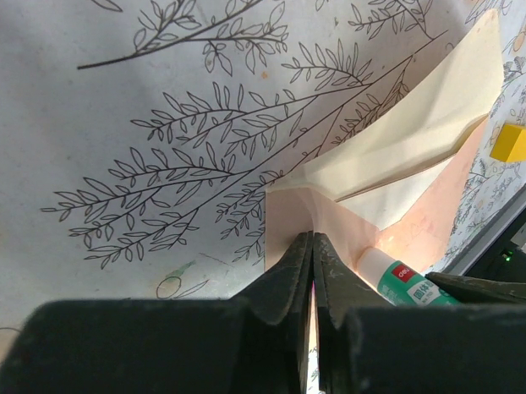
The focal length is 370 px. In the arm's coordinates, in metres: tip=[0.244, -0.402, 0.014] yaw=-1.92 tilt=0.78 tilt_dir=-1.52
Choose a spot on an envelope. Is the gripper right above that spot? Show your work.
Envelope: at (375, 194)
Going straight down, the gripper lands at: (305, 237)
Offset right in the image ≈ 0.040 m
Offset up in the image ≈ 0.005 m
Image right, in the arm's axes = (cos(yaw), sin(yaw)) = (cos(-1.92), sin(-1.92)) = (-0.342, -0.940)
Image up, in the arm's axes = (-sin(yaw), cos(yaw)) = (0.940, -0.342)
Move = offset right × image right + offset up × image up = 0.040 × (-0.342, -0.940) + 0.005 × (0.940, -0.342) = (-0.009, -0.039) m
Goal = tip + move = (0.244, -0.402) + (-0.009, -0.039) = (0.235, -0.441) m
Distance to move = √((-0.009)² + (-0.039)²) = 0.040 m
Lined up (within 0.02 m)? 0.040 ≥ 0.02, so no
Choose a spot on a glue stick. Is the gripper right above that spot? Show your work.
Glue stick: at (404, 287)
Going straight down, the gripper lands at: (305, 237)
Offset right in the image ≈ 0.035 m
Offset up in the image ≈ -0.033 m
Image right, in the arm's axes = (cos(yaw), sin(yaw)) = (cos(-1.92), sin(-1.92)) = (-0.342, -0.940)
Image up, in the arm's axes = (-sin(yaw), cos(yaw)) = (0.940, -0.342)
Move = offset right × image right + offset up × image up = 0.035 × (-0.342, -0.940) + (-0.033) × (0.940, -0.342) = (-0.043, -0.022) m
Goal = tip + move = (0.244, -0.402) + (-0.043, -0.022) = (0.201, -0.424) m
Distance to move = √((-0.043)² + (-0.022)²) = 0.048 m
Lined up (within 0.02 m)? 0.048 ≥ 0.02, so no
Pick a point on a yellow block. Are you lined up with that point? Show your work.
Yellow block: at (514, 146)
Going straight down, the gripper lands at: (305, 237)
Offset right in the image ≈ 0.178 m
Offset up in the image ≈ -0.013 m, ignoring height (the point only appears above the landing spot because of the viewpoint)
Image right, in the arm's axes = (cos(yaw), sin(yaw)) = (cos(-1.92), sin(-1.92)) = (-0.342, -0.940)
Image up, in the arm's axes = (-sin(yaw), cos(yaw)) = (0.940, -0.342)
Move = offset right × image right + offset up × image up = 0.178 × (-0.342, -0.940) + (-0.013) × (0.940, -0.342) = (-0.073, -0.163) m
Goal = tip + move = (0.244, -0.402) + (-0.073, -0.163) = (0.171, -0.565) m
Distance to move = √((-0.073)² + (-0.163)²) = 0.179 m
Lined up (within 0.02 m)? 0.179 ≥ 0.02, so no
